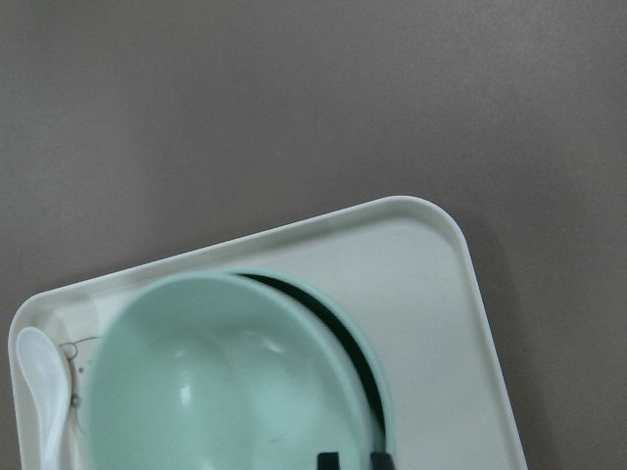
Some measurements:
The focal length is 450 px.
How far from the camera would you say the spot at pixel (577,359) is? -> Roughly 216 mm from the viewpoint.
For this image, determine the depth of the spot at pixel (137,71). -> It's roughly 310 mm from the lens.
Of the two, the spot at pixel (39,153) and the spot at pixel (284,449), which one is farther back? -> Probably the spot at pixel (39,153).
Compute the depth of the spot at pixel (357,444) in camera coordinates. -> 205 mm.
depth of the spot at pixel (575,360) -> The spot at pixel (575,360) sits about 216 mm away.
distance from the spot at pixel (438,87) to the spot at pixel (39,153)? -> Best guess: 282 mm.
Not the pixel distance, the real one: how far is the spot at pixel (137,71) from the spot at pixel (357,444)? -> The distance is about 271 mm.
